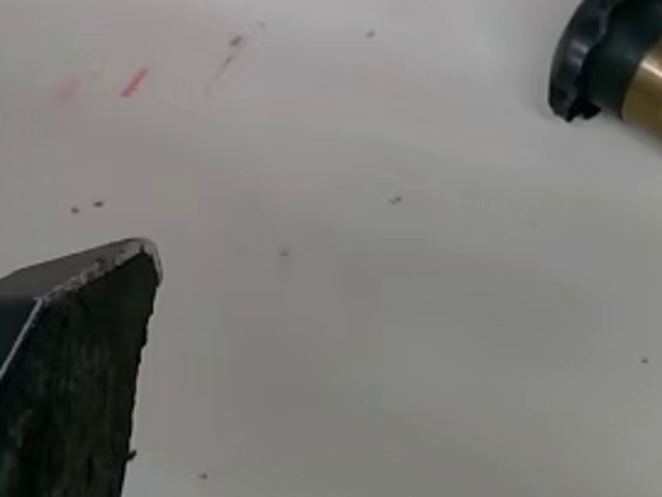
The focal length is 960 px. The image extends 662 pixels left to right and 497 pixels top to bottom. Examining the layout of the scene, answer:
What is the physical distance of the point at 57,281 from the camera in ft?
0.27

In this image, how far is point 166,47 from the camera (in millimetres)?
291

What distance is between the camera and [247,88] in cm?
27.9

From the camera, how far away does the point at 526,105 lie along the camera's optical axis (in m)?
0.27

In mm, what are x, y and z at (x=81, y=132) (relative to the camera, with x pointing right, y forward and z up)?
(-72, 277, 34)

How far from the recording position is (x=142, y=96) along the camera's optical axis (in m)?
0.28

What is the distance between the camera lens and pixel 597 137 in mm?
257

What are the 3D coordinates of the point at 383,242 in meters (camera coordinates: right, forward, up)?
(0.014, 0.244, 0.002)

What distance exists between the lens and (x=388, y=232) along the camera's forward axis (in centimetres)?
24.6

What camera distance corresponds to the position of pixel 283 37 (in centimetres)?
28.8

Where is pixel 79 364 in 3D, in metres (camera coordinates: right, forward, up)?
(-0.021, 0.080, -0.009)

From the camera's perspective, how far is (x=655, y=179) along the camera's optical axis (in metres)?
0.25
